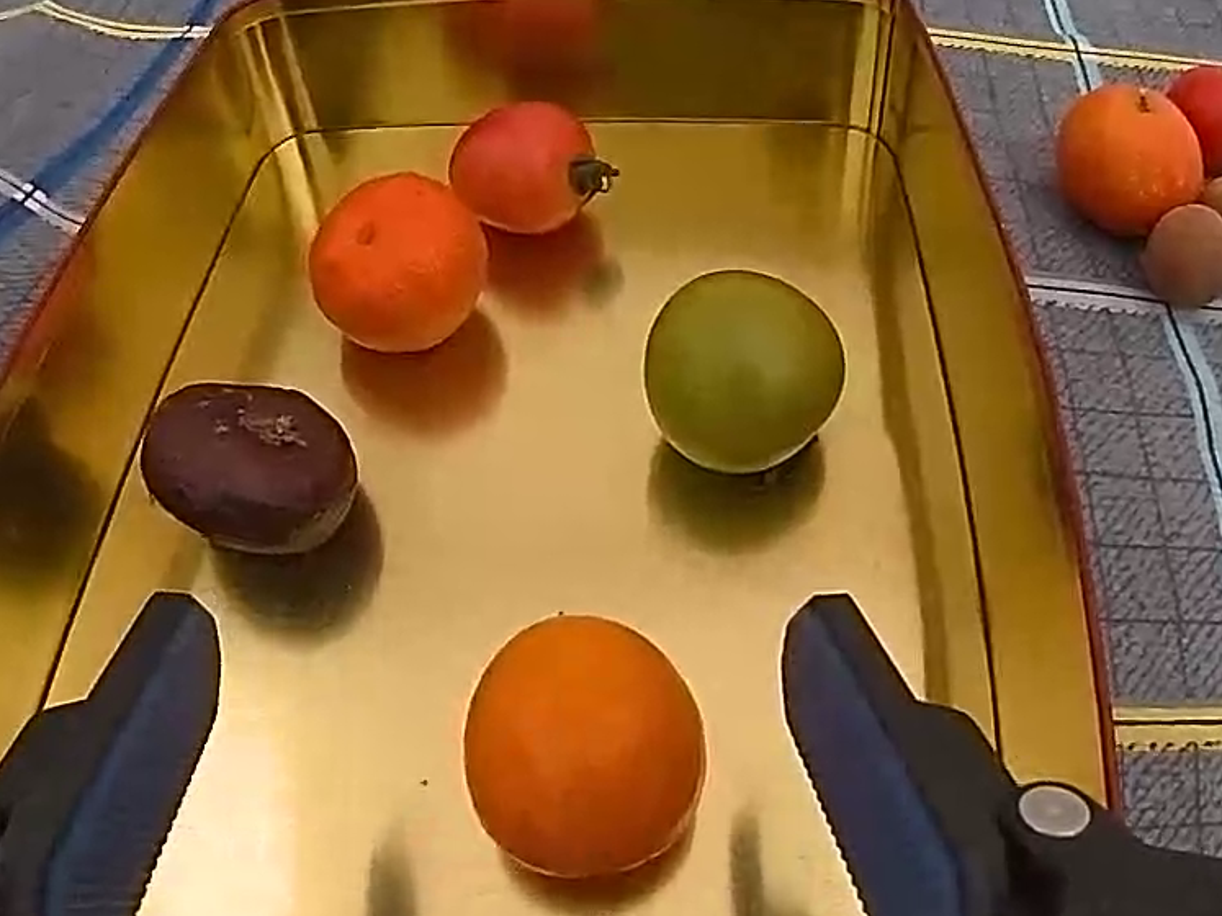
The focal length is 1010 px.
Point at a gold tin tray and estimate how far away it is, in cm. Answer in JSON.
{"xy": [983, 287], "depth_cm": 17.2}
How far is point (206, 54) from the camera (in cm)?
23.8
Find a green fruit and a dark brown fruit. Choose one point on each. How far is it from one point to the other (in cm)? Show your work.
Green fruit: at (741, 368), depth ≈ 17.5 cm
Dark brown fruit: at (251, 470), depth ≈ 17.3 cm
Gap across the image ≈ 8.8 cm
Depth gap = 17.5 − 17.3 = 0.2 cm
Straight-line distance = √(gap across the image² + depth gap²) = √(8.8² + 0.2²) = 8.8 cm
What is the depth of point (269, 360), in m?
0.230
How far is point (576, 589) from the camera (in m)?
0.183
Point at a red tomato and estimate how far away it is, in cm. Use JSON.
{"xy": [525, 167], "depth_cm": 22.8}
